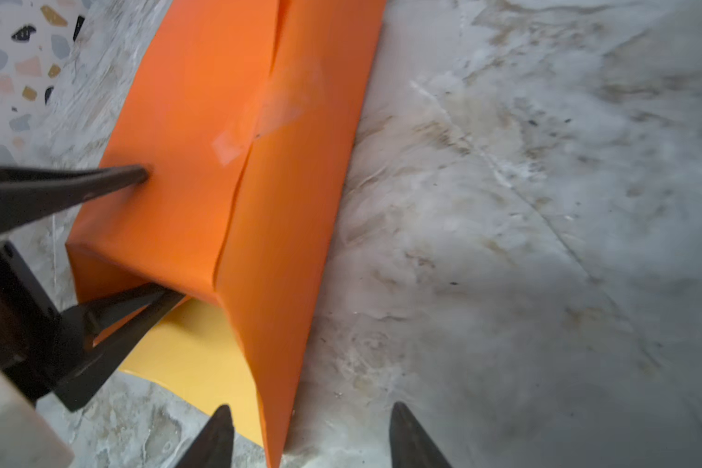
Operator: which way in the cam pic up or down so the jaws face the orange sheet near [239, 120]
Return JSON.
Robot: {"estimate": "up"}
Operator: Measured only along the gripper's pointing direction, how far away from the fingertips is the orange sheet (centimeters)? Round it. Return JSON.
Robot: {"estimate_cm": 8}
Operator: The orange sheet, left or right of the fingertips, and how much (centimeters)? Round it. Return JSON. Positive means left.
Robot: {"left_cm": 3}
